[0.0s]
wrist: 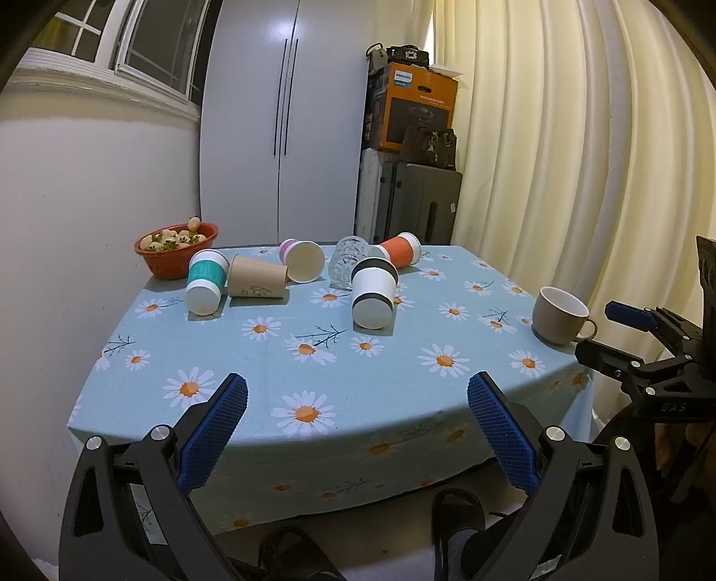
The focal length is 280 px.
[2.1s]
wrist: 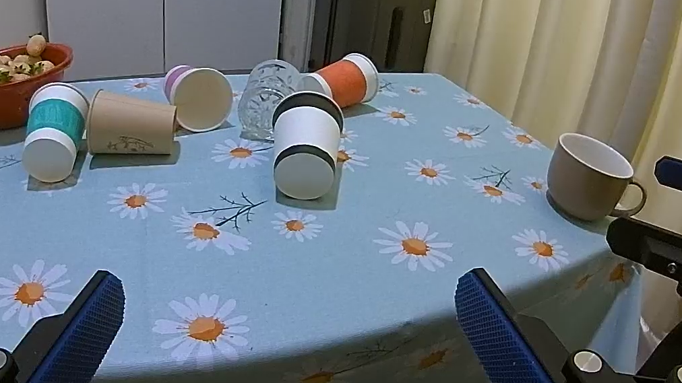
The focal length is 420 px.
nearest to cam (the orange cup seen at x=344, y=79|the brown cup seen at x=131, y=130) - the brown cup
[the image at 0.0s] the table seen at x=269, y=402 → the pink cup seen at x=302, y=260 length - 273 mm
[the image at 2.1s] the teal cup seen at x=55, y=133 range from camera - 344 mm
